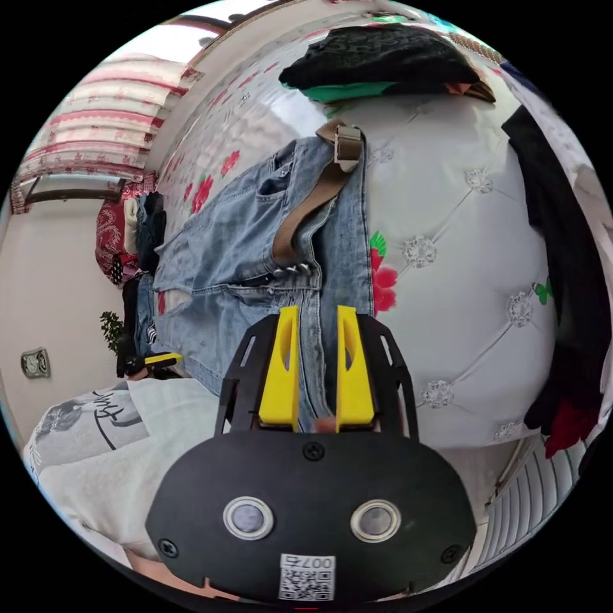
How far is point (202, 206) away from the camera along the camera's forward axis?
1.501 ft

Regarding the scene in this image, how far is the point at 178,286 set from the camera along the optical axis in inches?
21.29

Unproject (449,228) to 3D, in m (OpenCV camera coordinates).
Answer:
(0.150, -0.090, 0.143)

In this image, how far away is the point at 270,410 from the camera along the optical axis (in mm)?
62

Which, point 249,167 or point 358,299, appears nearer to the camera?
point 358,299

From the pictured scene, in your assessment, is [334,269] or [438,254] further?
[334,269]

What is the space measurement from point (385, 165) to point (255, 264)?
0.23 metres

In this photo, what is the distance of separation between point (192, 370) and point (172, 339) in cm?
25.6

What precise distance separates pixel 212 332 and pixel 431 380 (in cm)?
45.3

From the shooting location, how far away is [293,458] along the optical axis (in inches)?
1.68

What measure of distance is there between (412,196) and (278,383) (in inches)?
9.00

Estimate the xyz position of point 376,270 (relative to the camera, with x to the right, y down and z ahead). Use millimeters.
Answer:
(77, -49, 194)

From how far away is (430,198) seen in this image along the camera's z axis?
15.0cm

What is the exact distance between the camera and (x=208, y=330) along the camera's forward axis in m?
0.42

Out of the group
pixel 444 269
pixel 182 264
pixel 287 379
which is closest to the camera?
pixel 287 379

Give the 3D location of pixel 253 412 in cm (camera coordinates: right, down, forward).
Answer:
(-2.1, 3.8, 6.1)

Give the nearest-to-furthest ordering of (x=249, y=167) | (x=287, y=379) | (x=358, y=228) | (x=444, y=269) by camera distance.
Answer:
(x=287, y=379), (x=444, y=269), (x=358, y=228), (x=249, y=167)

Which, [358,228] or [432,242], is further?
[358,228]

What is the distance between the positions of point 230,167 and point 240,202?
223 mm

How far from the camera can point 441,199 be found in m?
0.14

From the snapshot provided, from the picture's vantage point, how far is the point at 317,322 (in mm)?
227

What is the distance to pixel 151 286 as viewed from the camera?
3.014ft

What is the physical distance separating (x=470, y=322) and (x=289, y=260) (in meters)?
0.22
